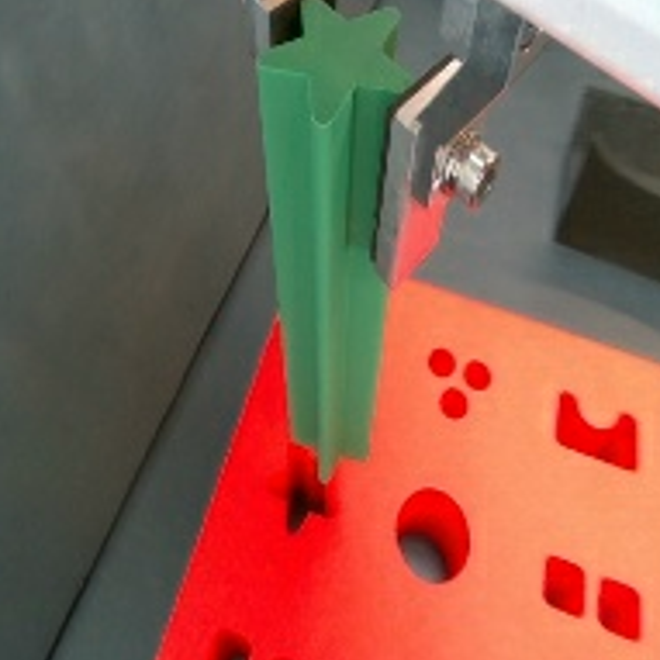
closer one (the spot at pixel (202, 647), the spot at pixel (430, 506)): spot at pixel (202, 647)
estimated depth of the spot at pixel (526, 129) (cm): 47.0
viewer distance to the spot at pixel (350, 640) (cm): 24.6
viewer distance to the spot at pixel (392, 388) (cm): 30.1
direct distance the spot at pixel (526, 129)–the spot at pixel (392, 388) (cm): 26.6
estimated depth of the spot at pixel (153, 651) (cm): 28.7
